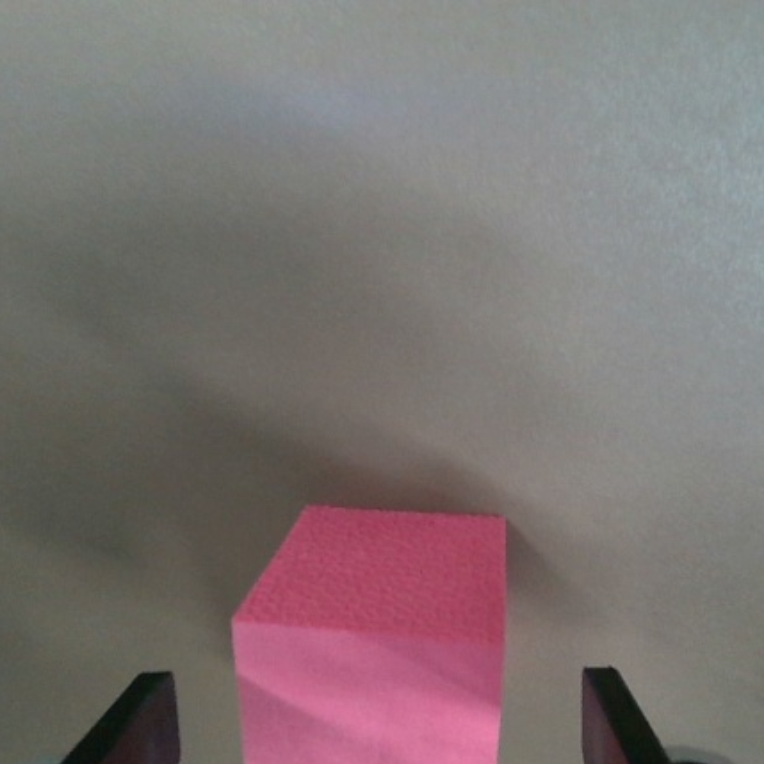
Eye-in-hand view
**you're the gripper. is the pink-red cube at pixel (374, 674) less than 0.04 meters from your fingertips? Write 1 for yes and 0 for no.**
1

